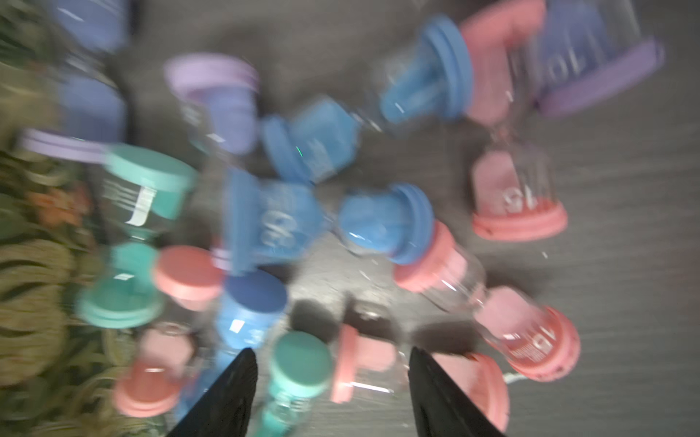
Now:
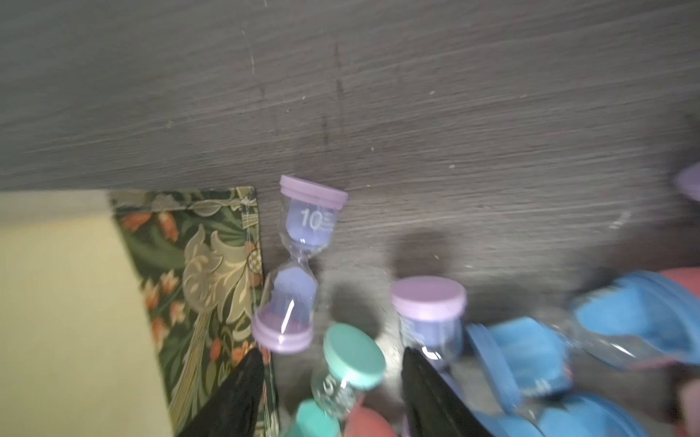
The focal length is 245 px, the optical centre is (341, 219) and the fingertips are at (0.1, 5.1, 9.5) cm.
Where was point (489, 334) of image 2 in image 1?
[283, 121]
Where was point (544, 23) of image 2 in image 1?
out of view
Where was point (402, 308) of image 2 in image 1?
[174, 72]
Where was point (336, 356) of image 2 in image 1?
[115, 156]
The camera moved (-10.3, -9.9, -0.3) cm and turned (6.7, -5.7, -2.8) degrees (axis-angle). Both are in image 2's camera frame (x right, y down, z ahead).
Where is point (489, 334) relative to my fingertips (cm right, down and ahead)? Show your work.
Match in image 1: (283, 121)
Lens distortion: small
Corrected for the turn = (283, 121) rotated by (-6.7, 5.7, 2.8) degrees = (314, 152)
Shift in y = 152 − 334 = -182 px
Pixels from centre = 152 − 219 = -67 px
Depth = (focal length × move down − pixels from centre × move ahead) ÷ shift = (245 × (-9.9) − (-67) × (-0.3)) ÷ (-182) = (-2425.5 − 20.1) ÷ (-182) = -2445.6 ÷ (-182) = 13.4 cm
Right of the camera ≈ 8.1 cm
Down from the camera ≈ 5.9 cm
From the fingertips = (right, down, depth) − fingertips = (8.1, 5.9, 13.4) − (0.1, 5.1, 9.5) = (8.0, 0.8, 3.9) cm
Between the fingers? no
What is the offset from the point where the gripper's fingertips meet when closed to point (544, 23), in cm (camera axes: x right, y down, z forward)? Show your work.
Match in image 1: out of view, so can't triangulate
Depth ≈ 14.3 cm
Right of the camera ≈ 11.9 cm
Down from the camera ≈ -10.7 cm
From the fingertips = (right, down, depth) − fingertips = (11.9, -10.7, 14.3) − (0.1, 5.1, 9.5) = (11.8, -15.8, 4.8) cm
Between the fingers? no
